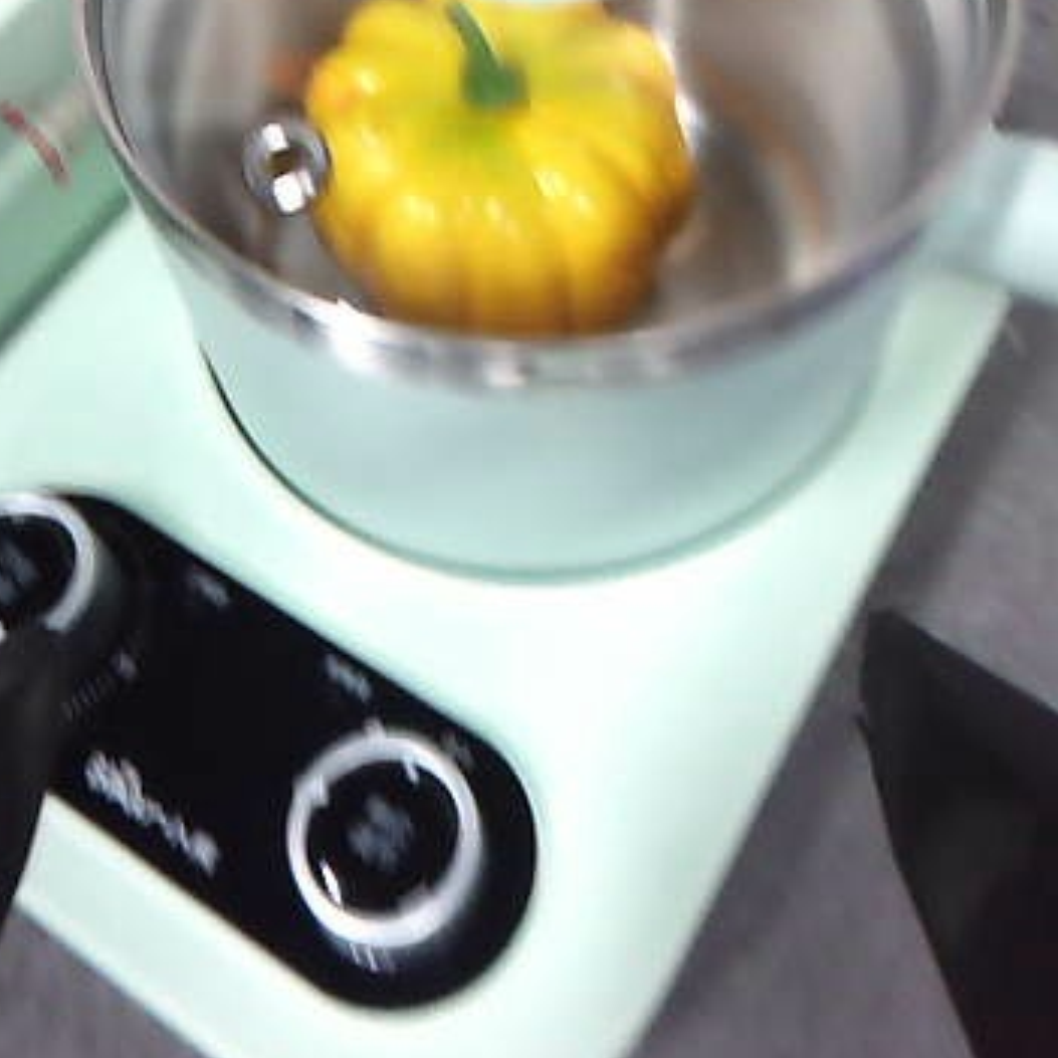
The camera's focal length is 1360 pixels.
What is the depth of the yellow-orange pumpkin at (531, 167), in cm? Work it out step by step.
Real size ≈ 7.4 cm
Edge pixels: (326, 142), (691, 187)
Apparent size = sqrt((691 - 326)^2 + (187 - 142)^2) = 368 px
Distance from the camera = focal length * real size / apparent size = 1360 * 7.4 / 368 = 27.3 cm
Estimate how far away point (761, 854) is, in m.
0.294
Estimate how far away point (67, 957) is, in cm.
29.1
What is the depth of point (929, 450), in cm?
28.1
